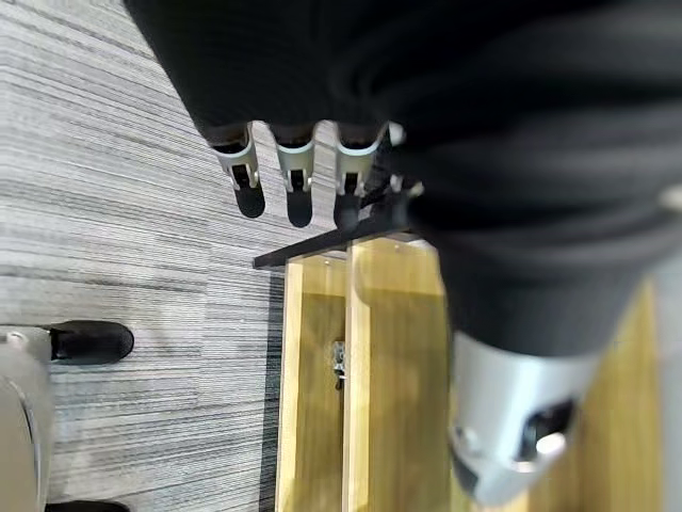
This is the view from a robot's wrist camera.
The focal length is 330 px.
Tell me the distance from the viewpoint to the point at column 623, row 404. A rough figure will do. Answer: 389 millimetres or so.
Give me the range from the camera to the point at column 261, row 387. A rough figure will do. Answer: I'd say 671 millimetres.
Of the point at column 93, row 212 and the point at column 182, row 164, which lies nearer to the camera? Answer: I'd say the point at column 93, row 212.
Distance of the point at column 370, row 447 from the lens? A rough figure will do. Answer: The point at column 370, row 447 sits about 469 millimetres away.
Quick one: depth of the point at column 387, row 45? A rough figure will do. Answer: The point at column 387, row 45 sits about 50 millimetres away.
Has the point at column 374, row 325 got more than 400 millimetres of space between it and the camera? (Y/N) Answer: Y.
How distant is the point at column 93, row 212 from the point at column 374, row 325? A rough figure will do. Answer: Somewhere around 476 millimetres.
